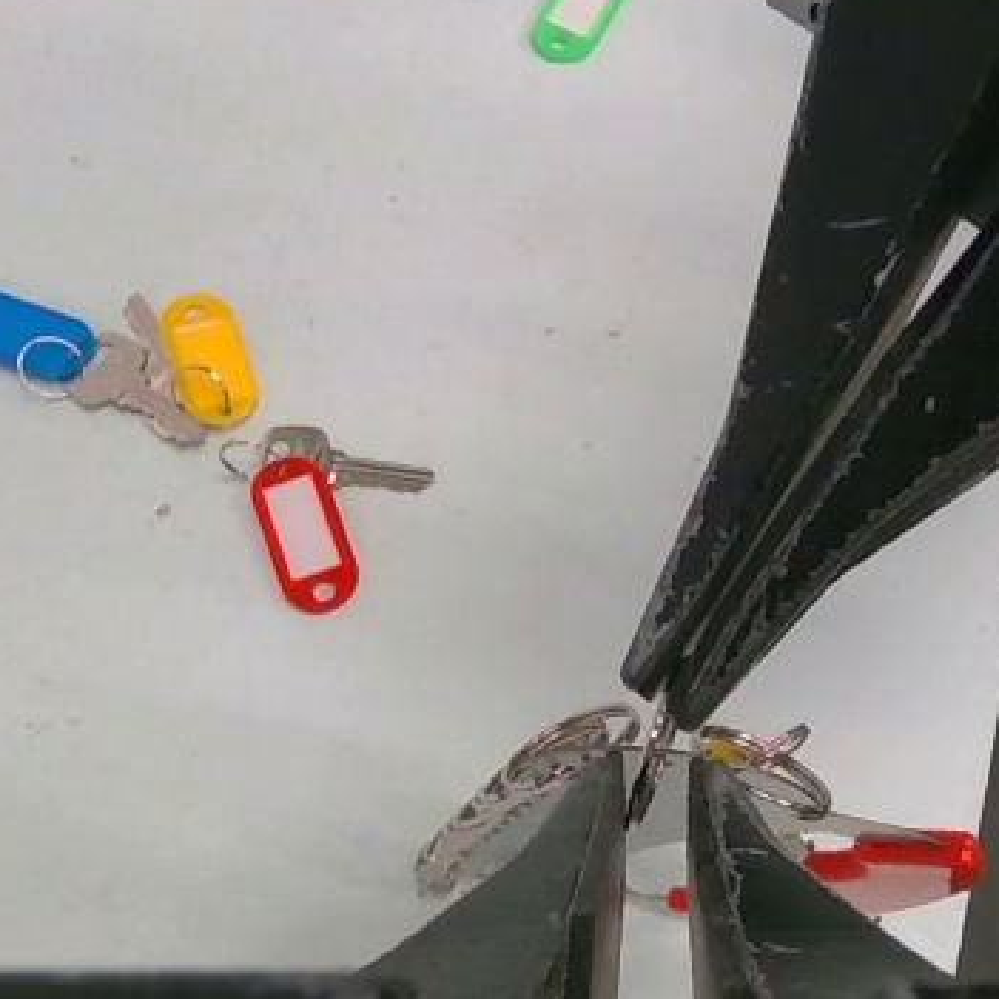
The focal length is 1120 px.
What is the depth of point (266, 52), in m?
0.376
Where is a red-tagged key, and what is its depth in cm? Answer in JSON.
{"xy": [305, 530], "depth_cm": 31.7}
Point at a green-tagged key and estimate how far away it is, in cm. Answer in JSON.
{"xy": [576, 7], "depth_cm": 38.3}
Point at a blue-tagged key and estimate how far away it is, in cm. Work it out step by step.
Location: (15, 334)
Endpoints: (6, 369), (31, 302)
Span in the image = sqrt((31 - 6)^2 + (369 - 302)^2) = 72 px
Actual span: about 2.2 cm
Distance = focal length * actual span / span in the image = 1120 * 2.2 / 72 = 34.2 cm
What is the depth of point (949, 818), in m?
0.304
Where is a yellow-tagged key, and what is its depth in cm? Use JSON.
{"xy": [206, 354], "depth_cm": 33.0}
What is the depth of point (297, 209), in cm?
35.6
